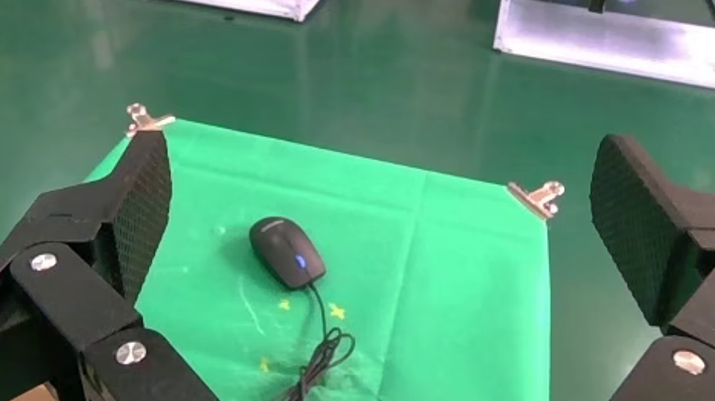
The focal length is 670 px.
What's the mouse's width?
My estimate is 5.5 centimeters.
What's the depth of the mouse in this frame?
Depth: 74.6 centimeters.
Measure the mouse for me, longest side.
around 9.3 centimeters
